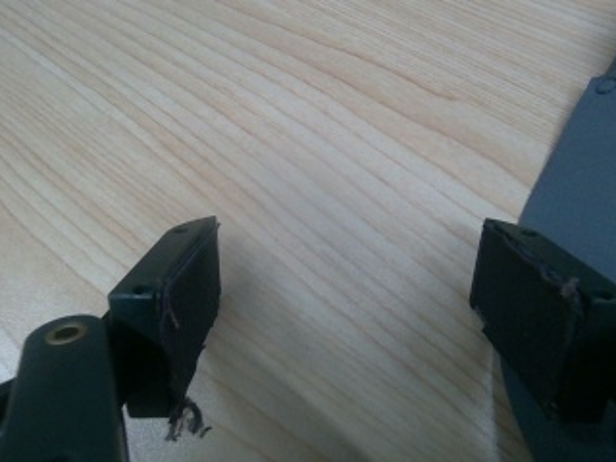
At what distance from the camera does the point at x=366, y=322 appear (cm)? Tell me briefly.
Answer:
The point at x=366, y=322 sits 10.6 centimetres from the camera.
How far from the camera would you say the point at x=299, y=87 is (cm)? Tell me briefly.
Answer:
The depth of the point at x=299, y=87 is 14.4 centimetres.
Tell me: the point at x=532, y=97 or the point at x=391, y=241, which is nearer the camera? Answer in a sentence.
Answer:
Comparing the point at x=532, y=97 with the point at x=391, y=241, the nearer to the camera is the point at x=391, y=241.
Is the point at x=462, y=226 nearer to the camera than the point at x=422, y=20, or the other way round? Answer in a sentence.
Answer:
Measured from the camera, the closer of the point at x=422, y=20 and the point at x=462, y=226 is the point at x=462, y=226.
